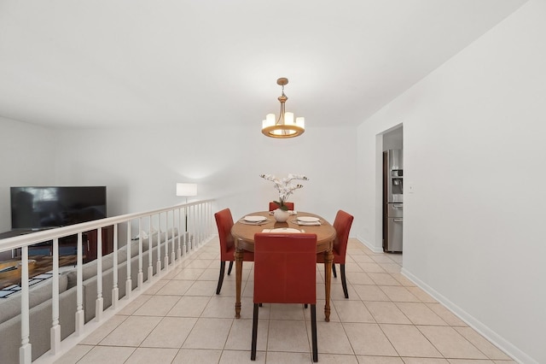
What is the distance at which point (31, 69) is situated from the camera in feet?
7.36

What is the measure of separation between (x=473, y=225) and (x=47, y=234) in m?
3.18

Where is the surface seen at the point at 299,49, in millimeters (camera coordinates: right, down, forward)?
(244, -1204, 1892)

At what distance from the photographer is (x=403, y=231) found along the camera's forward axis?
9.05 ft

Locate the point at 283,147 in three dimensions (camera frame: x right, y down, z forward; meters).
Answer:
(0.23, -0.75, 4.50)

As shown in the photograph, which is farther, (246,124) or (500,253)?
(246,124)

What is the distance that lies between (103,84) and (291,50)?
7.76 ft

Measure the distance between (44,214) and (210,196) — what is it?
2991 mm

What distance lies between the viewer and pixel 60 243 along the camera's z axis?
155 inches

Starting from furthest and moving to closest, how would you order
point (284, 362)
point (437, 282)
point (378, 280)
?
point (378, 280)
point (437, 282)
point (284, 362)

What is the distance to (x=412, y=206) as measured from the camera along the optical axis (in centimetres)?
261

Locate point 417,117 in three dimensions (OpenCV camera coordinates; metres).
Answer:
(1.75, -0.78, 2.52)

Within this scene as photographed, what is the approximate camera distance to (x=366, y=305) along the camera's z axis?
2068 mm

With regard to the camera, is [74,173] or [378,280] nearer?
[378,280]

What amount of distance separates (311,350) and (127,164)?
16.2 feet

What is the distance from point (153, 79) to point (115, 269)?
2.09m

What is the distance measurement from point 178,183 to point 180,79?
2393 mm

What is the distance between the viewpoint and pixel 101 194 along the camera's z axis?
13.9 feet

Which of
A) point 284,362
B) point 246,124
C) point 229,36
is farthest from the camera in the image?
point 246,124

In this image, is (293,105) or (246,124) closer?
(293,105)

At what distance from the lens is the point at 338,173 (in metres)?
4.51

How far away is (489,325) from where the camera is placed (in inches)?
64.2

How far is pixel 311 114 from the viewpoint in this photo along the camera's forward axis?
12.1 ft
